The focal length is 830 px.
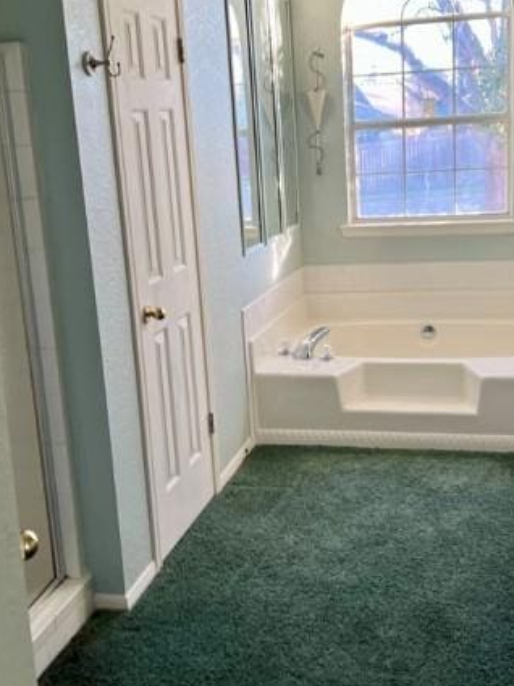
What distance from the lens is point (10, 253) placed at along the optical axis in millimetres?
2464

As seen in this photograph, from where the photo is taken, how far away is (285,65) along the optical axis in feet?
15.5

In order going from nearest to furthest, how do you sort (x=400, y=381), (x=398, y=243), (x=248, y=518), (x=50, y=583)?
(x=50, y=583) → (x=248, y=518) → (x=400, y=381) → (x=398, y=243)

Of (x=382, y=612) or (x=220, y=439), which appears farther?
(x=220, y=439)

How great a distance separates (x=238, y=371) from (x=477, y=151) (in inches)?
83.7

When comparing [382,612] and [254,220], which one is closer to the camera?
[382,612]

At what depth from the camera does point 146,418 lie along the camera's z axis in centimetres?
283

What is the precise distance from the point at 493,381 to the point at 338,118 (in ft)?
6.73

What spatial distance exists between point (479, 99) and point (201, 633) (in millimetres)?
3501

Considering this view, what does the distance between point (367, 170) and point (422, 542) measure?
106 inches

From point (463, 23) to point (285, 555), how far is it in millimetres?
3278

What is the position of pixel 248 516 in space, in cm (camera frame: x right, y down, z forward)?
(-3, 68, 330)

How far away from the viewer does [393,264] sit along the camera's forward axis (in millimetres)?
4987

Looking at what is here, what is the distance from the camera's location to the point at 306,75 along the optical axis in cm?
491

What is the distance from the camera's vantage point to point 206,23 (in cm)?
337

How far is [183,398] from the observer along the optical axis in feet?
10.4

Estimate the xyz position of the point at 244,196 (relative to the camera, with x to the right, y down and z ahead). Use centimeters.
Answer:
(-6, -69, 390)

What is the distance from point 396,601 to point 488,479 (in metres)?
1.01

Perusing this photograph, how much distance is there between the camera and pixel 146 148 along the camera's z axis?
112 inches

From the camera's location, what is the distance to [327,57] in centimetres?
487

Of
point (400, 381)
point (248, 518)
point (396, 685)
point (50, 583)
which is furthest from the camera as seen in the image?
point (400, 381)

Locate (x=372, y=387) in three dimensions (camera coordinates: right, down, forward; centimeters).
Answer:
(58, 22, 409)

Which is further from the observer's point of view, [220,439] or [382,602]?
[220,439]
